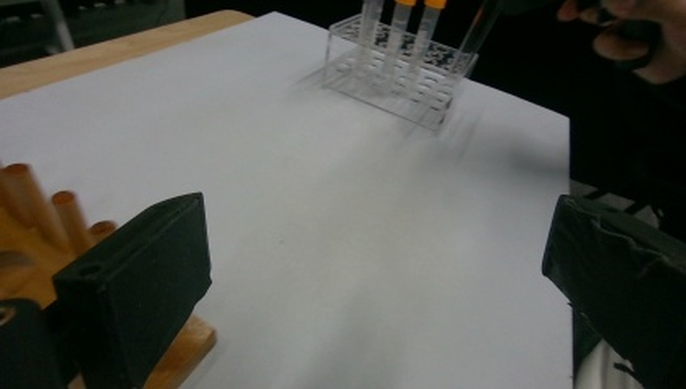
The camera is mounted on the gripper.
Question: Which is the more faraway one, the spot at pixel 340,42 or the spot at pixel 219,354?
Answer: The spot at pixel 340,42

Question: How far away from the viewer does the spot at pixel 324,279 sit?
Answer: 23.6 centimetres

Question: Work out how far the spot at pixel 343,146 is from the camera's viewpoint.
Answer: 35.2 centimetres

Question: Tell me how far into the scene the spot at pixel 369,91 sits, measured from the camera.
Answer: 44.1 centimetres

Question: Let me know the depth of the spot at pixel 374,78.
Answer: 41.5 centimetres

